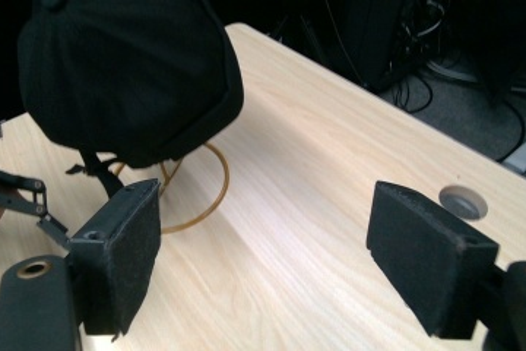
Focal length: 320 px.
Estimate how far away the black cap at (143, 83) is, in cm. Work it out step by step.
Actual size ≈ 16.3 cm
Endpoints: (21, 83), (240, 83)
Size in the image = 240 - 21 = 219 px
Distance = focal length * actual size / size in the image = 320 * 16.3 / 219 = 23.8 cm
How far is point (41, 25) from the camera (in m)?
0.21
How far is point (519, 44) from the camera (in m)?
1.14
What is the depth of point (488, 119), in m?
1.32
